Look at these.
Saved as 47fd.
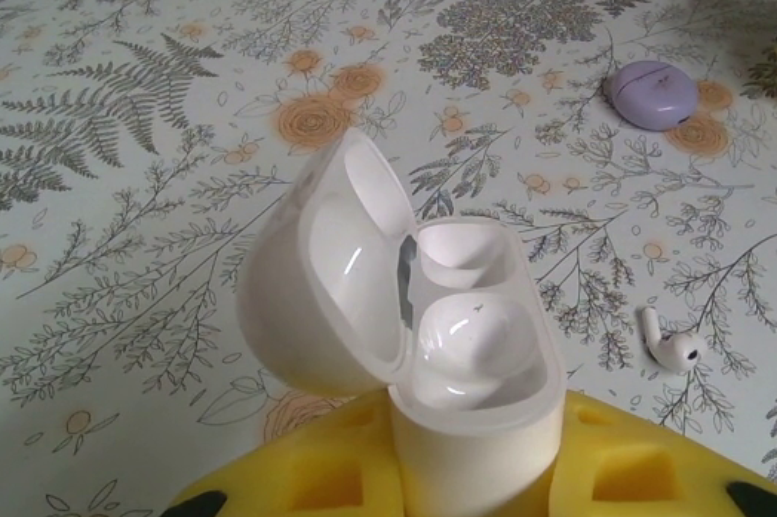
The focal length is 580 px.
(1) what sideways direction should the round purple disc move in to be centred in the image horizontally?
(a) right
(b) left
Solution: b
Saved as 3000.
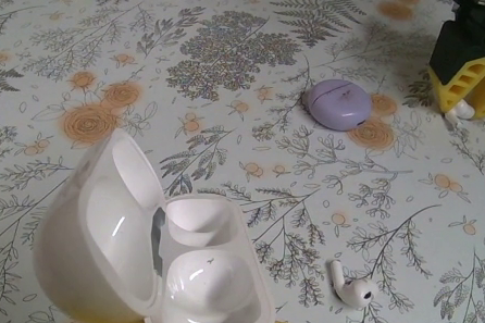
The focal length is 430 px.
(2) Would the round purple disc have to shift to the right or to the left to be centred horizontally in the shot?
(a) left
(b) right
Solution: a
